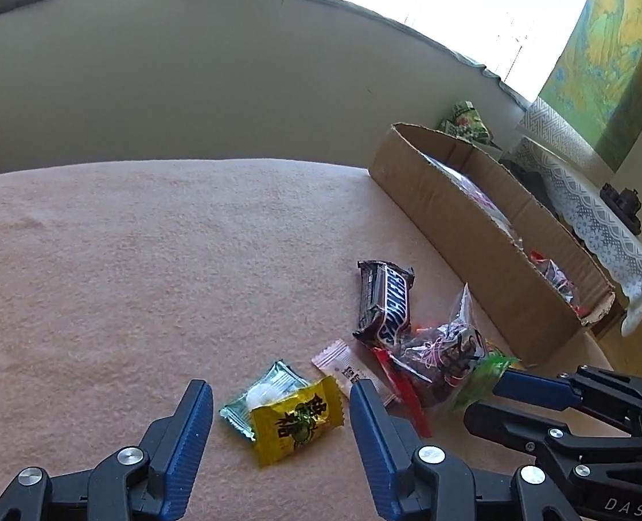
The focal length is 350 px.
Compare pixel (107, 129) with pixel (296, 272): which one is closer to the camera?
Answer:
Pixel (296, 272)
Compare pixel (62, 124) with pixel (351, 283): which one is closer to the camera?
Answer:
Pixel (351, 283)
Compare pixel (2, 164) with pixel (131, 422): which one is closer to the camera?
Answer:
Pixel (131, 422)
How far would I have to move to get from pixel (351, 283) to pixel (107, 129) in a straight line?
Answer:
22.2 in
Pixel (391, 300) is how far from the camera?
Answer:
8.1 in
